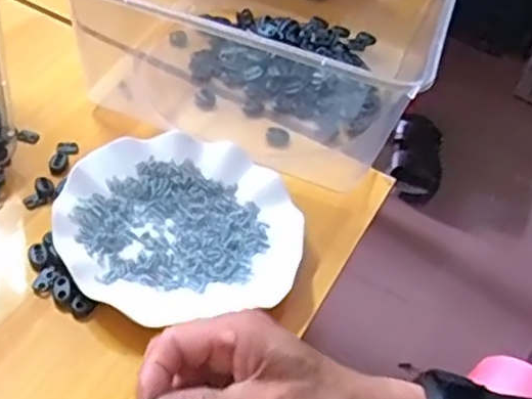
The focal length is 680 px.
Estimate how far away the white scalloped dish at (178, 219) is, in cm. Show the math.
Endpoints: (52, 228), (305, 228)
Actual size ≈ 19.5 cm
Size in the image = 305 - 52 = 253 px
Distance = focal length × actual size / size in the image = 680 × 19.5 / 253 = 52.4 cm
